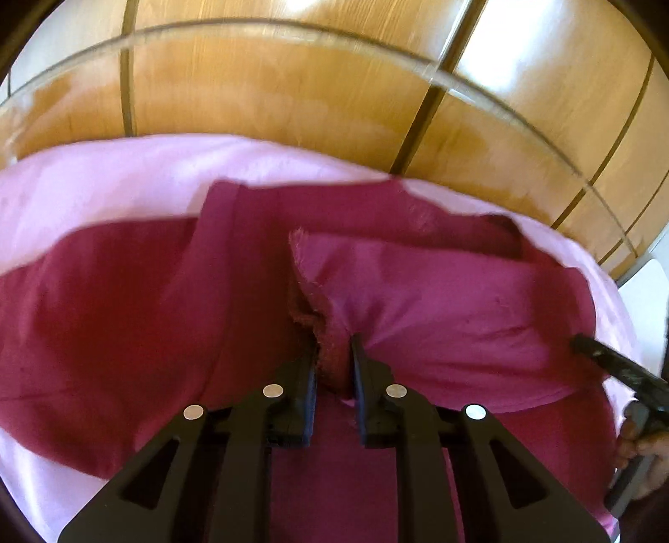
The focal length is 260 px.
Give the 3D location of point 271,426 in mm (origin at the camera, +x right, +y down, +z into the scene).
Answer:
(-19, 46, 66)

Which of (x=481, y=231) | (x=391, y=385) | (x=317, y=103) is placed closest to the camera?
(x=391, y=385)

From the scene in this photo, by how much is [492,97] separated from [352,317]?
37.3 centimetres

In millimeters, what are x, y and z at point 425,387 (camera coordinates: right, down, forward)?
(49, 62, 123)

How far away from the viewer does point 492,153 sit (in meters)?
0.326

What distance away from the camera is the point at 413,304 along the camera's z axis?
0.142 metres

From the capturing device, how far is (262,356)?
11.2cm

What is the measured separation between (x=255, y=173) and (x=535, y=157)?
0.451 meters

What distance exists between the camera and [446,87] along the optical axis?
0.848ft

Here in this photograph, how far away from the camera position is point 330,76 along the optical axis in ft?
0.832

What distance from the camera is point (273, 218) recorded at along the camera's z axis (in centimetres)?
16.3

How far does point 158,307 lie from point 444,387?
0.162 m

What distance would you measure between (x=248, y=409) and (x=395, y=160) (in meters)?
0.364

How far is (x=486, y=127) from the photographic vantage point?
29.5 cm

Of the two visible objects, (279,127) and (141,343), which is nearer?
(141,343)

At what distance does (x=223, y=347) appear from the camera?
110 millimetres

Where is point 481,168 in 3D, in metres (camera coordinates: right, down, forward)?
(0.239, -0.169, 0.350)

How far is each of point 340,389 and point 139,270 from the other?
131 millimetres

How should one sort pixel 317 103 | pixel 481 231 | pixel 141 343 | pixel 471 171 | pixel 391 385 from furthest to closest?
pixel 471 171 → pixel 317 103 → pixel 481 231 → pixel 141 343 → pixel 391 385

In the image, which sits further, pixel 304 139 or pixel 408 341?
pixel 304 139

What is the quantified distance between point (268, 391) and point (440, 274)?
12.3 centimetres

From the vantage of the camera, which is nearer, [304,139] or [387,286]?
[387,286]

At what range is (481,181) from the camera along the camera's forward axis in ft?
1.205
